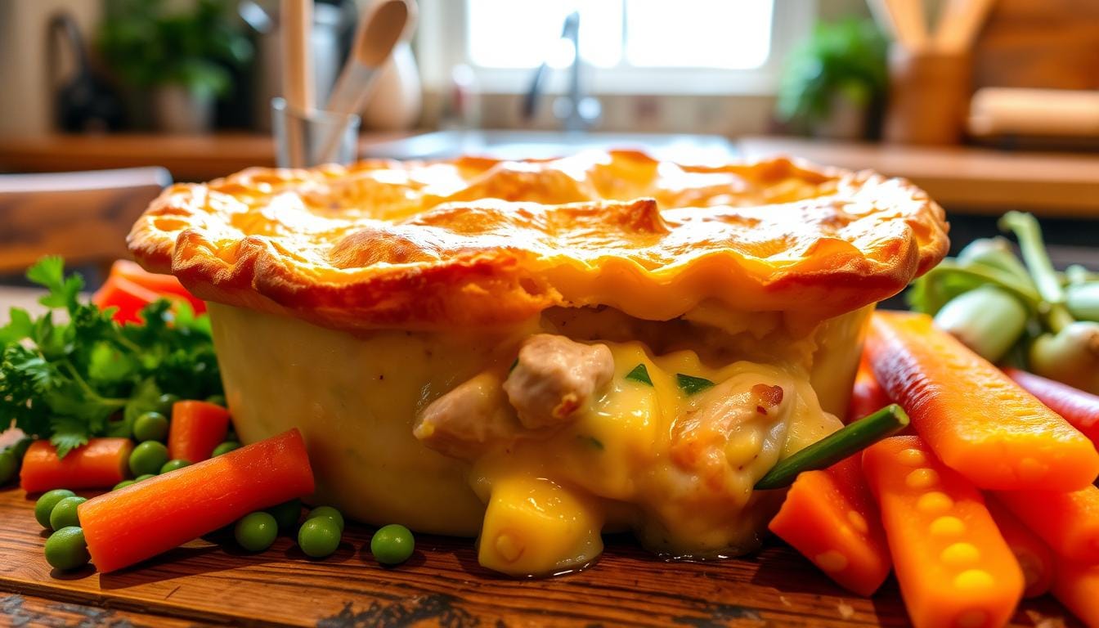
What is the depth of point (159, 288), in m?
0.49
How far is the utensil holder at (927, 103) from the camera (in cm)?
98.8
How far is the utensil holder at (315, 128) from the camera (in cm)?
53.3
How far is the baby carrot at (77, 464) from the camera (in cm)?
36.6
